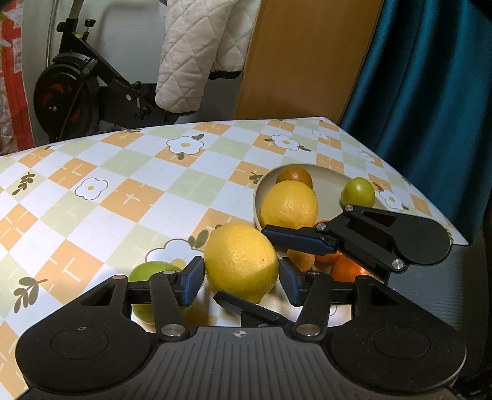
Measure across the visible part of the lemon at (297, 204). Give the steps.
Real size ≈ 5.2 cm
Edge pixels: (262, 202), (317, 206)
Size in pixels = √((317 - 262)² + (206 - 202)²) = 55 px
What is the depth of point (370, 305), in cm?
6.6
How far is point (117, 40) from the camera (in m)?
0.815
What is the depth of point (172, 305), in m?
0.074
